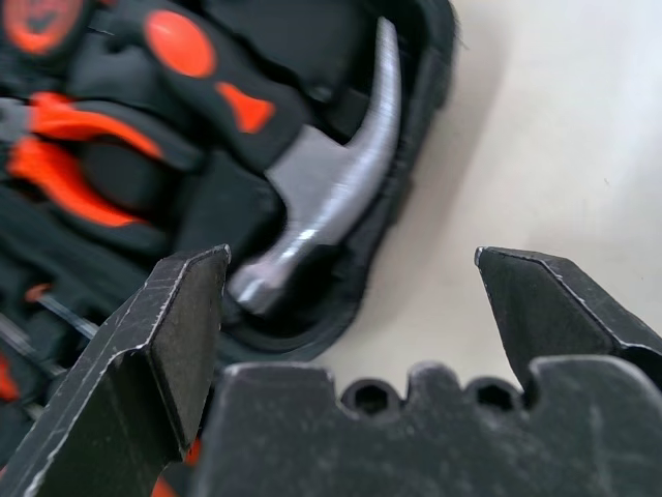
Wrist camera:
Give an estimate of the distance between the hammer at <326, 186> and the spot at <26, 401>. 15.5 centimeters
What's the distance to the hammer at <326, 186> from the camera position? 13.2 centimeters
I'd like the distance from the camera to the spot at <209, 313>. 8.7 centimeters
which is deeper the spot at <572, 233> or the spot at <78, 67> The spot at <78, 67>
Is the spot at <609, 151> farther from the camera than the spot at <26, 401>, or is it the other way around? The spot at <26, 401>
From this vantage point, how far off is the spot at <358, 66>? 13.9 centimeters
How far is the spot at <179, 25> from where the picture was taken? 15.2 centimeters
